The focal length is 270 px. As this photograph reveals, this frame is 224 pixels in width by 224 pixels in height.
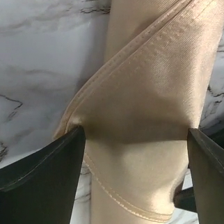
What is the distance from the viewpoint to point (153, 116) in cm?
13.4

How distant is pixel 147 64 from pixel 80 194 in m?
0.111

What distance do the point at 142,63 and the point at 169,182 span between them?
8.2cm

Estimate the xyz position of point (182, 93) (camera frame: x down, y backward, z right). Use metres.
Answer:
(-0.009, -0.128, 0.034)

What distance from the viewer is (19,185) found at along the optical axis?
0.081 metres

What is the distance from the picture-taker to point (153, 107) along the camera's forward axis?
0.430 feet

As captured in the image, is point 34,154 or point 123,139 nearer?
point 34,154

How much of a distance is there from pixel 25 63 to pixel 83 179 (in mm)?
89

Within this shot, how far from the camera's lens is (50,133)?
15.0 centimetres

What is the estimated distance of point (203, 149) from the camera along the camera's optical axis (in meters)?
0.108

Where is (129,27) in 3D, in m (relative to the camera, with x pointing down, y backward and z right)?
(-0.036, -0.113, 0.008)

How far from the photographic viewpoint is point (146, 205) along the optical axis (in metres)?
0.170

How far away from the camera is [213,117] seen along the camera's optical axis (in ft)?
0.678

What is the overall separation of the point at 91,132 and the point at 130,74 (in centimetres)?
4.1

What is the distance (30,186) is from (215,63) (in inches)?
5.42

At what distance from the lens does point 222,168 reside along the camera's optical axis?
3.39 inches

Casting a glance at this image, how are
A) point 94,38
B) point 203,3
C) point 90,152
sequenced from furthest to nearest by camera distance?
1. point 90,152
2. point 94,38
3. point 203,3

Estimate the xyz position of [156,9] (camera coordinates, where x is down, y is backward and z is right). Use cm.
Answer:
(-4.1, -10.7, 1.8)

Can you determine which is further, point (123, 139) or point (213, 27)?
point (123, 139)

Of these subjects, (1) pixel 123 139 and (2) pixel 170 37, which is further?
(1) pixel 123 139

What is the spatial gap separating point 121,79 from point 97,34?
0.080ft

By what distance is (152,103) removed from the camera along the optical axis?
13.0 centimetres

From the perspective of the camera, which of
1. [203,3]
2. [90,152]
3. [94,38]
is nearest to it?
[203,3]
